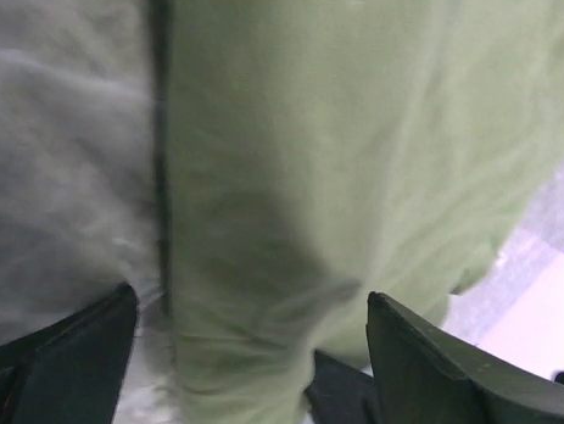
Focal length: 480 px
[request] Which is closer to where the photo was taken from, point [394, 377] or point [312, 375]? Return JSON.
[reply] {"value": "point [394, 377]"}
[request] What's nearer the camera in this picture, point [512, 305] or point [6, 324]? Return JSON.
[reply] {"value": "point [6, 324]"}
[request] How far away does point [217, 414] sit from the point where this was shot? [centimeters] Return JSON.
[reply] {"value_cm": 19.0}
